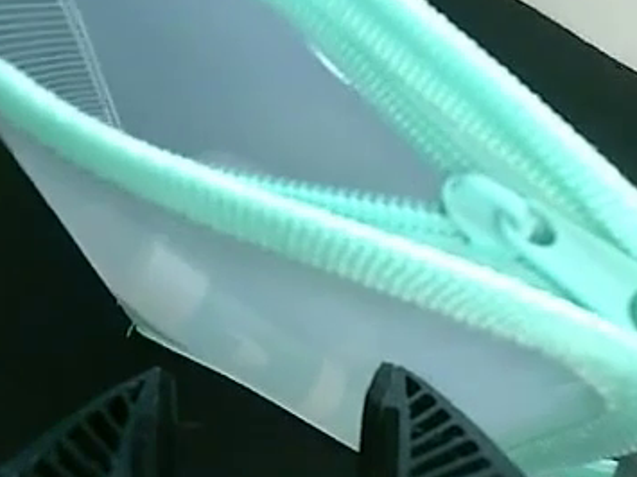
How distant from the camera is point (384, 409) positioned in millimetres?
122

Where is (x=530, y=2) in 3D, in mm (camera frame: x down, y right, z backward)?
(-122, 109, -438)

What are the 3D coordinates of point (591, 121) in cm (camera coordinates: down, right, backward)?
(-5.5, 12.8, -40.1)

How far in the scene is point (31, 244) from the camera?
31.2cm

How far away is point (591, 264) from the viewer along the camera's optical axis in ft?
0.42

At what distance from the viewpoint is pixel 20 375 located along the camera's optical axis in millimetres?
285

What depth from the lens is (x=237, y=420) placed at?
0.29m

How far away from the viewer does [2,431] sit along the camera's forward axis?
0.900ft

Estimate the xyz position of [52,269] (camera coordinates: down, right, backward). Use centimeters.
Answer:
(1.2, -10.4, -30.9)

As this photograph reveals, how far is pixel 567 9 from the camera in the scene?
42.6cm

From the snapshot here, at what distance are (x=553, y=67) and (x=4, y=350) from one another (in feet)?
0.96

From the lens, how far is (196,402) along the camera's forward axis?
0.962 feet

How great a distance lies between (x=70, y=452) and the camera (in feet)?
0.36

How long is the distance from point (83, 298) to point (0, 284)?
0.105 ft
